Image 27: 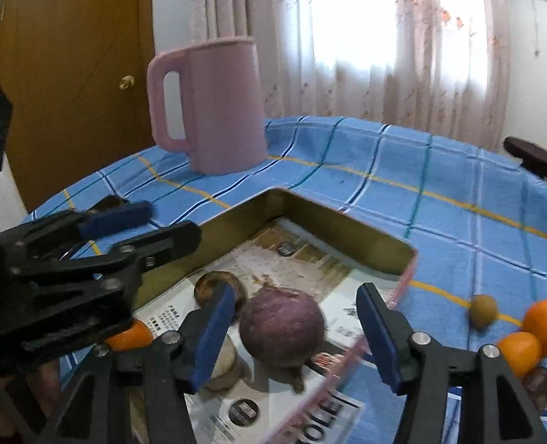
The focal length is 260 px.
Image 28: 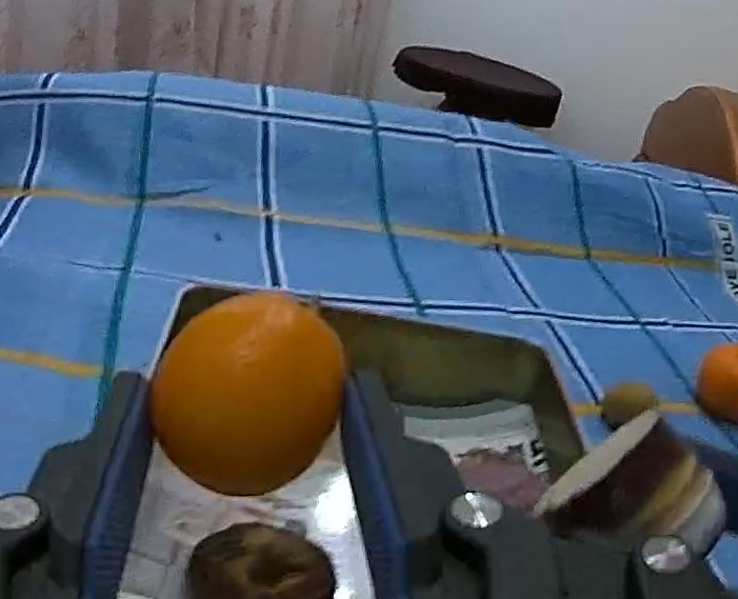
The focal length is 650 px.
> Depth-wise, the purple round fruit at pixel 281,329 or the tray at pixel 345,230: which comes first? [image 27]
The purple round fruit
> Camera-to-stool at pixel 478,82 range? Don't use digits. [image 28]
Seventy-nine inches
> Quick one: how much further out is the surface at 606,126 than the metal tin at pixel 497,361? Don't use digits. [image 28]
Eighty-six inches
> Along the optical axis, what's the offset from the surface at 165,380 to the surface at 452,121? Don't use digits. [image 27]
Forty-nine inches
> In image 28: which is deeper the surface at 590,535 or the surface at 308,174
The surface at 308,174
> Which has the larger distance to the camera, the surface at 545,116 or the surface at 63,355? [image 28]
The surface at 545,116
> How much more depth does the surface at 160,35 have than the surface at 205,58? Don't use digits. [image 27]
Seventeen inches
